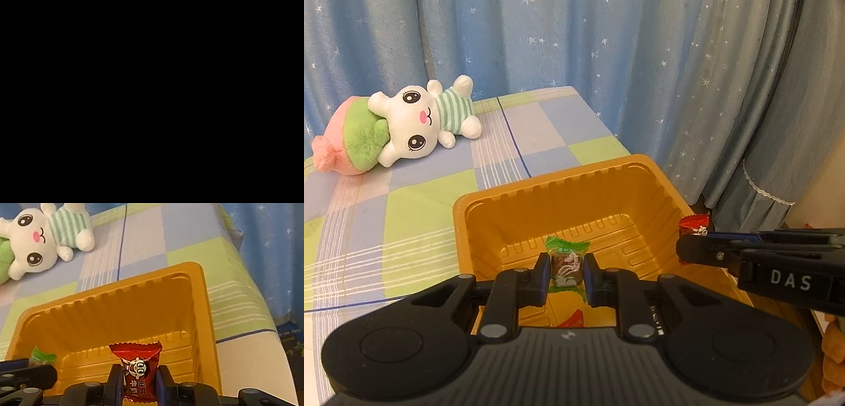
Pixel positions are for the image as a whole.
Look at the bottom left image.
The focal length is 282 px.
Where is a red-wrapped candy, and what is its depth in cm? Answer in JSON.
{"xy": [138, 364], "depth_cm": 14.0}
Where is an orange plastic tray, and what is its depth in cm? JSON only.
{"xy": [200, 308], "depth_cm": 22.1}
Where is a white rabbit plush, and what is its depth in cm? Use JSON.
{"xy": [35, 240], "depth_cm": 47.1}
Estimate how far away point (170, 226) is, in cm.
45.4
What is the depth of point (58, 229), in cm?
48.2
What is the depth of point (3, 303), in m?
0.502
